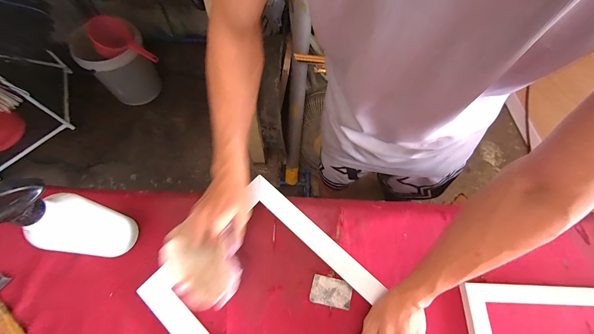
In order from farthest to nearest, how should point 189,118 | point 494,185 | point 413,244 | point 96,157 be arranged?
1. point 189,118
2. point 96,157
3. point 413,244
4. point 494,185

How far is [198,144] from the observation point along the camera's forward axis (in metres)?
1.500

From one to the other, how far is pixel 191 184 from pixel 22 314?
98.8 centimetres

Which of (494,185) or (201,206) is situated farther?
(201,206)

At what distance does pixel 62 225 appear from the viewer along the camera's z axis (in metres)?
0.323

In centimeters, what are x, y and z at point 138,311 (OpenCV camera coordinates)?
(-25.0, 22.8, 41.2)

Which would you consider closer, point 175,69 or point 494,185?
point 494,185

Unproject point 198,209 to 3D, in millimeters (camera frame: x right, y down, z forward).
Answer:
(-150, 65, 400)

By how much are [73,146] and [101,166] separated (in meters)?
0.173

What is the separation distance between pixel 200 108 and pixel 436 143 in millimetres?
1444

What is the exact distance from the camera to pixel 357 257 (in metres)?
0.460

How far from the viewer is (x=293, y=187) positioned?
132.0 cm

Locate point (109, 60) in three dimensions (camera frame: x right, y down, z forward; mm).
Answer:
(-853, -485, 1191)

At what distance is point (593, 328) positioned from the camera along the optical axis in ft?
1.448

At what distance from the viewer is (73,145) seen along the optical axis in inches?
52.59

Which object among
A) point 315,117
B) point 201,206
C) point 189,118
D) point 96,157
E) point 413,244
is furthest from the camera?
point 189,118

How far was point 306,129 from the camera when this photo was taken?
1.137 metres

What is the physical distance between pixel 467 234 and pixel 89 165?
161.7 cm

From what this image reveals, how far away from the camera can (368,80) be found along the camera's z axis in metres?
0.313

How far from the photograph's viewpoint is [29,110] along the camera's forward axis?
54.75 inches

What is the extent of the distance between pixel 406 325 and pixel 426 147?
278mm

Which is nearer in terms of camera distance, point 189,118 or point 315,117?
point 315,117

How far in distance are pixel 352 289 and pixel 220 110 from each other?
0.356 m
